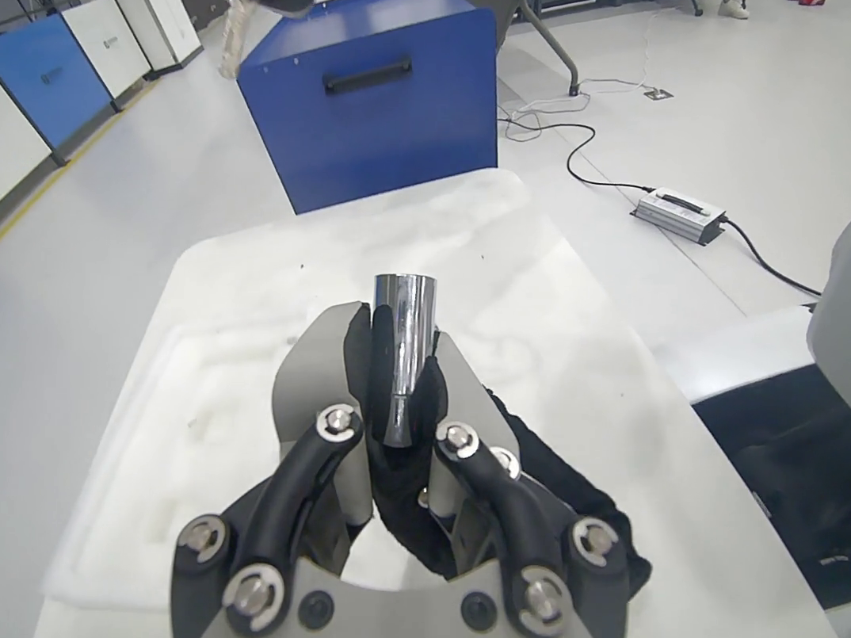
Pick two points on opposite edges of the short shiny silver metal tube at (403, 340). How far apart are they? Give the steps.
True size ≈ 5.2 cm
Opposite edges: (399, 446), (406, 274)
Apparent size = sqrt((406 - 399)^2 + (446 - 274)^2) = 172 px
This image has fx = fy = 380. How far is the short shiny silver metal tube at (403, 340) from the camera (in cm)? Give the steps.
Distance = focal length * true size / apparent size = 380 * 5.2 / 172 = 11.5 cm
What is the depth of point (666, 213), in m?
1.308
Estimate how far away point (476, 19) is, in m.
0.536
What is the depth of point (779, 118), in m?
1.689
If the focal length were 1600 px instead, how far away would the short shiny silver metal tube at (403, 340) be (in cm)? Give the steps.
Distance = focal length * true size / apparent size = 1600 * 5.2 / 172 = 48.4 cm
